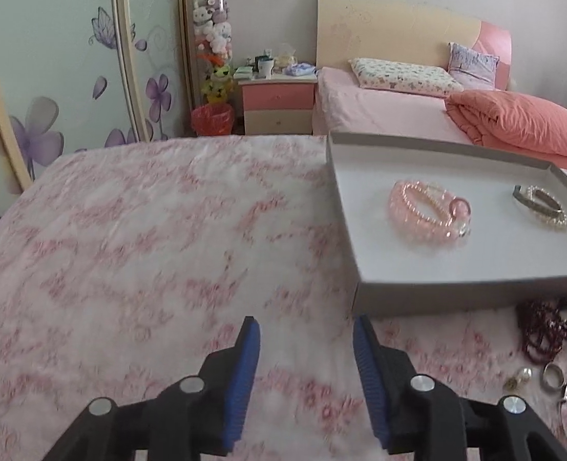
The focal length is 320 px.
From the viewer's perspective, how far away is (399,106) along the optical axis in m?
1.38

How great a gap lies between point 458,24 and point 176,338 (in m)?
2.44

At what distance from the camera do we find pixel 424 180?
307mm

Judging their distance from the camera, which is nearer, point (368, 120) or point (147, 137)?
point (368, 120)

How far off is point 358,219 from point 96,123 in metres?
1.18

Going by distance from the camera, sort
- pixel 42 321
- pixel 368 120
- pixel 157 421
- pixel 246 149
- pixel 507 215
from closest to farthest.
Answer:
pixel 157 421
pixel 42 321
pixel 507 215
pixel 246 149
pixel 368 120

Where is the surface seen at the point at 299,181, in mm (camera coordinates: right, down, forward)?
(16, -48, 308)

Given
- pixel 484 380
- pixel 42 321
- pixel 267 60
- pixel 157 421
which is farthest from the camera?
pixel 267 60

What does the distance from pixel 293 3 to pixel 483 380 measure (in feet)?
7.24

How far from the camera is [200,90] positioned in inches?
77.94

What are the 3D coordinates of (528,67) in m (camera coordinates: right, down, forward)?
(1.973, -1.404, 1.738)

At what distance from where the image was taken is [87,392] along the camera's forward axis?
0.475 feet

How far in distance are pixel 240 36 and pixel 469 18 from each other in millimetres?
1616

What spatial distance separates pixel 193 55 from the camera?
1811mm

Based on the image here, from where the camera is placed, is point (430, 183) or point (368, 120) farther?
point (368, 120)

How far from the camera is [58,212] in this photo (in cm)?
28.8

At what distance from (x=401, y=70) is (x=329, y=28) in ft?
1.79

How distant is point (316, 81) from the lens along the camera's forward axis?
5.587 feet

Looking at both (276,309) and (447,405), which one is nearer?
(447,405)

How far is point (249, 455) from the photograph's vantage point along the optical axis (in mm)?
125

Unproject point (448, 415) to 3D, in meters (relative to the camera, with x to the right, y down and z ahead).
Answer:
(0.039, 0.044, 0.058)

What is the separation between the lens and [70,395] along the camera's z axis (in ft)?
0.46

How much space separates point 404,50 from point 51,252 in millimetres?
2226
